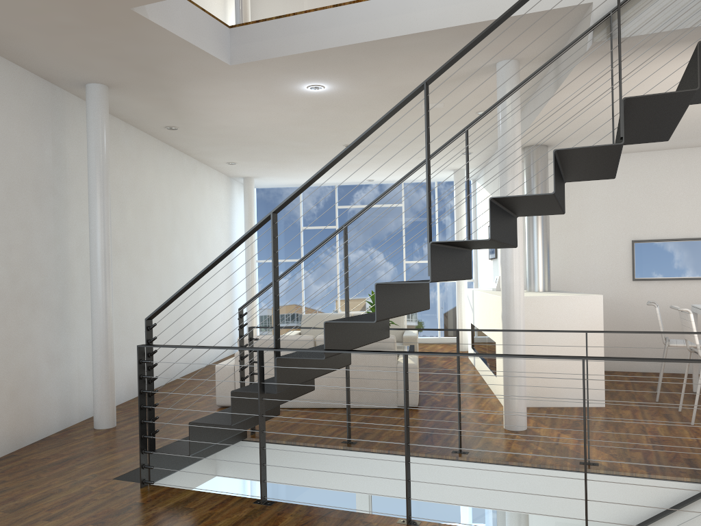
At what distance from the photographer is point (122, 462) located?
344 centimetres

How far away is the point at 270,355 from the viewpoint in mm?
4761

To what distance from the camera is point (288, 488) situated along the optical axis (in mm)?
9188

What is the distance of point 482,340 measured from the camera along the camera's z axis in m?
6.04

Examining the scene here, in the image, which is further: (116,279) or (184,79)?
(116,279)

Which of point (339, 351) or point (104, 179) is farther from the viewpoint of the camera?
point (104, 179)

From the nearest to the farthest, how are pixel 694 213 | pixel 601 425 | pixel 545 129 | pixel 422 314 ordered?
pixel 601 425 < pixel 545 129 < pixel 694 213 < pixel 422 314

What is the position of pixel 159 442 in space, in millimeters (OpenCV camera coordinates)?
(-1210, 1036, 3839)

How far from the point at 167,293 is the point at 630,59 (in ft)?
14.9

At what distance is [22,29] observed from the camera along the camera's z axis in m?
3.29

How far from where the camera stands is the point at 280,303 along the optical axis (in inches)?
367

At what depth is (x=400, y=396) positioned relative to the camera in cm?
466

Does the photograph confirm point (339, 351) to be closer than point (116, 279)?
Yes

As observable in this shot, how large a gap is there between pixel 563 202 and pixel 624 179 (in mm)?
3659

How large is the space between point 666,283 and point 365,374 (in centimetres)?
335

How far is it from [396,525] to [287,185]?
7.11m

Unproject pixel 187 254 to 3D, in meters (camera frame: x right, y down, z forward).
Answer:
(-1.79, -0.27, 6.67)

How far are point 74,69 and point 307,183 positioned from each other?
2.20 metres

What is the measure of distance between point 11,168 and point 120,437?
183cm

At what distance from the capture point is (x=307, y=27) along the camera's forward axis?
146 inches

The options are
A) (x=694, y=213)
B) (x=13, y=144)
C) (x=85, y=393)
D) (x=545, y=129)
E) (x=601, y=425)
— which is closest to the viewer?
(x=13, y=144)

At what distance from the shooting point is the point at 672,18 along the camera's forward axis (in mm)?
2976

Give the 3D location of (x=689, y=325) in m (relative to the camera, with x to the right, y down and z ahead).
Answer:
(2.27, 0.31, 4.07)
